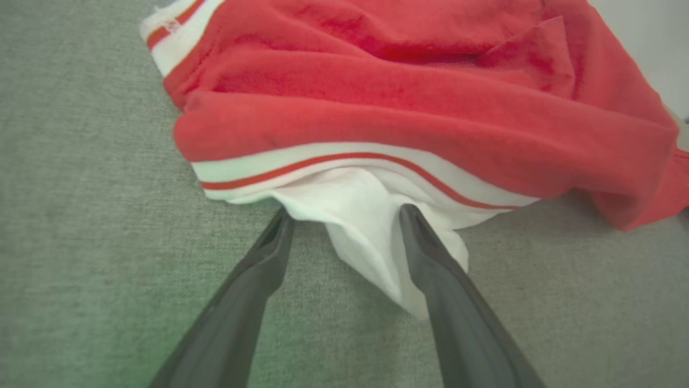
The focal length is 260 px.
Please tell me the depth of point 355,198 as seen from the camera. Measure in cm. 8.8 cm
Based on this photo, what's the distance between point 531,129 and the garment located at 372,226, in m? 0.066 m
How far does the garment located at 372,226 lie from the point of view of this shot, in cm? 8.8 cm
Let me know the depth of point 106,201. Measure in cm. 8.7 cm
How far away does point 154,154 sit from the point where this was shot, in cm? 9.7 cm
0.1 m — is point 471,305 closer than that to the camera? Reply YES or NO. YES
